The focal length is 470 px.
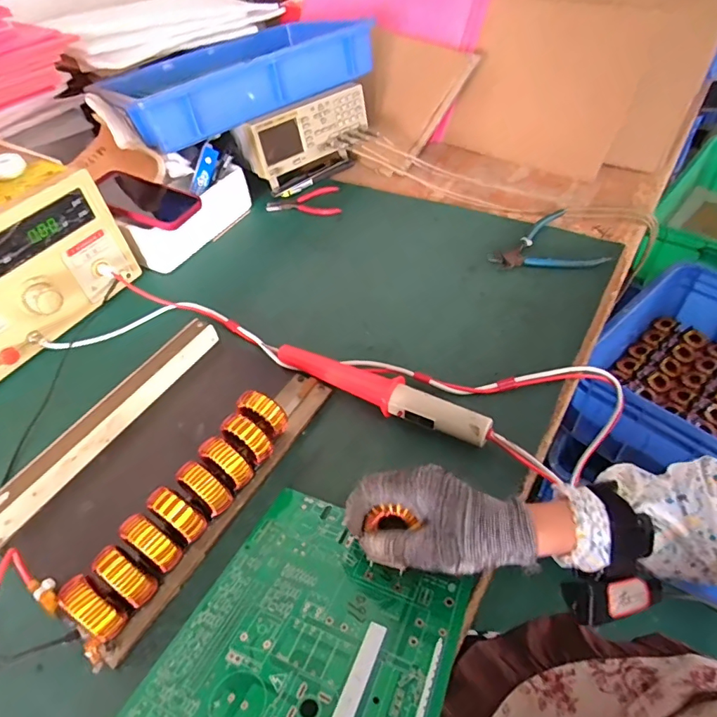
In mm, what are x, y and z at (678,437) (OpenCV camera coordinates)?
(507, 125, 748)

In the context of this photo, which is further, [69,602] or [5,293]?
[5,293]

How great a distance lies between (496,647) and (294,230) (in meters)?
0.602

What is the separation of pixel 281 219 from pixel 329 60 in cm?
26.0

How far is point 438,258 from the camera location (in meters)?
0.647

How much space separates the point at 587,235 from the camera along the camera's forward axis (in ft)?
2.175

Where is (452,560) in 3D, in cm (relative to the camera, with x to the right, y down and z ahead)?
(6.6, 14.1, 33.0)

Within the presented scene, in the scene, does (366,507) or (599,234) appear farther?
(599,234)

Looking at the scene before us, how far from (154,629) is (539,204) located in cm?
71.8

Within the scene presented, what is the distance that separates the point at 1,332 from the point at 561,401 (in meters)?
0.633

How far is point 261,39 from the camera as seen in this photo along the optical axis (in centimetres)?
90.0

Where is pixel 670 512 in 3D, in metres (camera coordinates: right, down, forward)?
(0.222, 0.109, 0.335)

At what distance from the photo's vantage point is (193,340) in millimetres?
552

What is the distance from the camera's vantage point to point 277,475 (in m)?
0.458

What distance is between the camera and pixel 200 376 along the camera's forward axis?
54.9 cm

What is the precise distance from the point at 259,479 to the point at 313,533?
0.078 m

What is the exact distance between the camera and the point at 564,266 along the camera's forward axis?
2.007 feet

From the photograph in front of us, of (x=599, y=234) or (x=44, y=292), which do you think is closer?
(x=44, y=292)

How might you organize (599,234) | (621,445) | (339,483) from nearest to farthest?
(339,483) → (599,234) → (621,445)

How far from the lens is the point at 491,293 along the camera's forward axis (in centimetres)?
60.1

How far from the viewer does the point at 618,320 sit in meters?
0.897

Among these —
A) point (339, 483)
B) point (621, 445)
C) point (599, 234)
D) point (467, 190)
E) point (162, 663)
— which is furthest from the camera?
point (621, 445)

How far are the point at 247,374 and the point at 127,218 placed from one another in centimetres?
31.7
